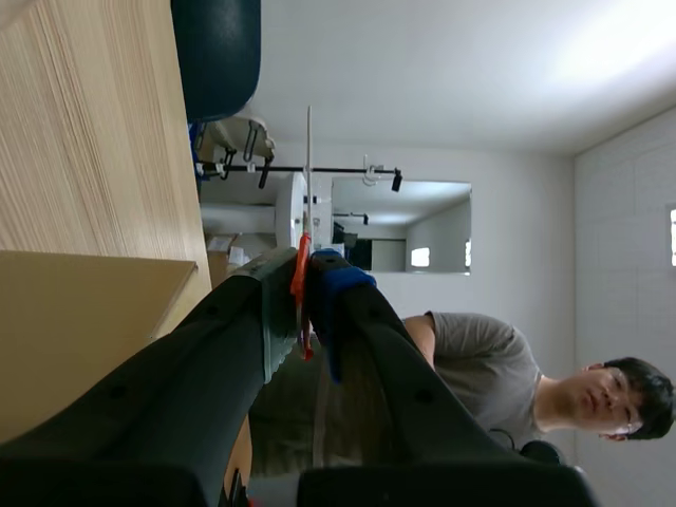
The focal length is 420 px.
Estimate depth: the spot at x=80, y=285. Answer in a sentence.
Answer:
The image puts the spot at x=80, y=285 at a depth of 18.6 cm.
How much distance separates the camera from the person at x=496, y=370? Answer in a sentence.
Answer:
The person at x=496, y=370 sits 94.9 cm from the camera.
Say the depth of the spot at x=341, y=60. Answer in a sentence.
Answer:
The spot at x=341, y=60 appears at a camera distance of 159.0 cm.
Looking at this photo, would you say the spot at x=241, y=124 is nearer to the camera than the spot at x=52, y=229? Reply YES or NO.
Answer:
NO
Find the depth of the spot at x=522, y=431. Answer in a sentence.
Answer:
The camera is separated from the spot at x=522, y=431 by 98.0 cm.
